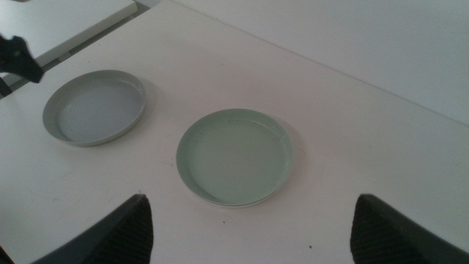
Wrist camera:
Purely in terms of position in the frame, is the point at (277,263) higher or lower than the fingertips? lower
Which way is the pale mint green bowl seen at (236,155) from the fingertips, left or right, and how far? 0.6 cm left
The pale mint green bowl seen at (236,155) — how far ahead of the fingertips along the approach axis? roughly 39.5 cm
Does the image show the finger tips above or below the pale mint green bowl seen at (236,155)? below
